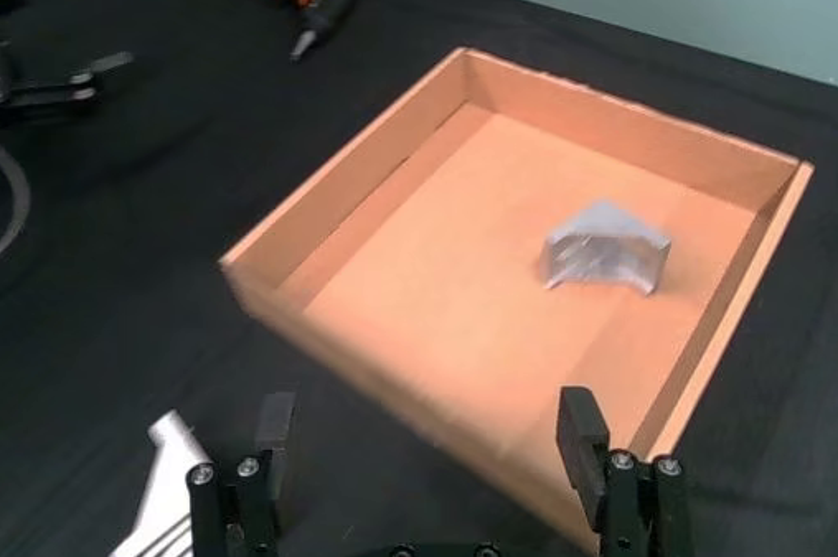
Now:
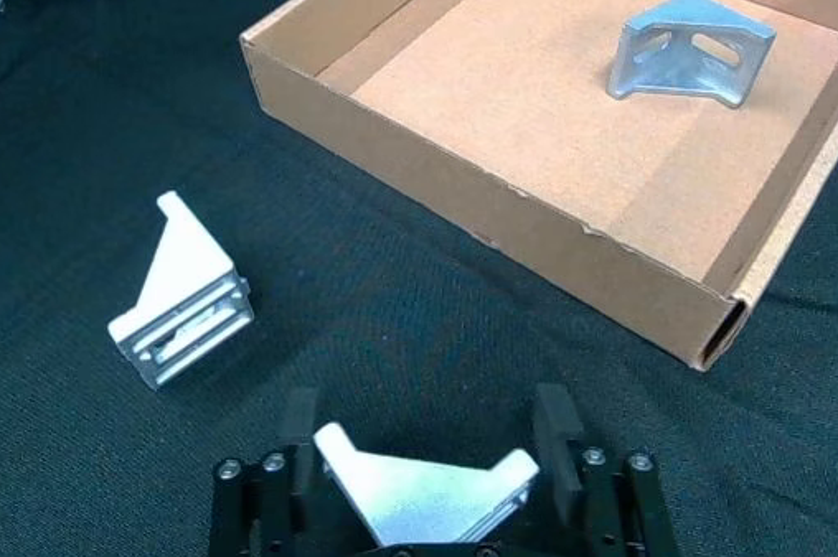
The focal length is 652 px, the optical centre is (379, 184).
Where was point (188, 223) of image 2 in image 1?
[178, 447]
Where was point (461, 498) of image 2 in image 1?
out of view
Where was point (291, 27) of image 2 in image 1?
[265, 242]
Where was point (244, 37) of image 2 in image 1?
[223, 262]
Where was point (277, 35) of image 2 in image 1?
[252, 253]
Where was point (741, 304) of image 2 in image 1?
hidden
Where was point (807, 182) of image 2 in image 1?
[682, 402]
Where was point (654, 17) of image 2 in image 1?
[570, 228]
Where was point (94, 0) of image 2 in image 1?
[101, 195]
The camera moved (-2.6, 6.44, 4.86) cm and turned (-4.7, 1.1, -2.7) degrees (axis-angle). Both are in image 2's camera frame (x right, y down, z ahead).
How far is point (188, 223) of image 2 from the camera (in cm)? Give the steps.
In image 1: (178, 447)
Lens distortion: small
With the camera's turn undone = (178, 447) rotated by (4.7, -1.1, 2.7) degrees = (159, 378)
Shift in y = 378 - 223 = 155 px
Pixels from centre = 378 - 184 = 194 px
Depth = (focal length · move down - pixels from centre · move ahead) / shift = (652 · 6.44 - 194 · 4.86) / 155 = (4198.88 - 942.84) / 155 = 3256.04 / 155 = 21.0 cm
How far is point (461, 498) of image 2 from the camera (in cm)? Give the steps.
In image 1: out of view, so can't triangulate
Estimated depth ≈ 15.1 cm
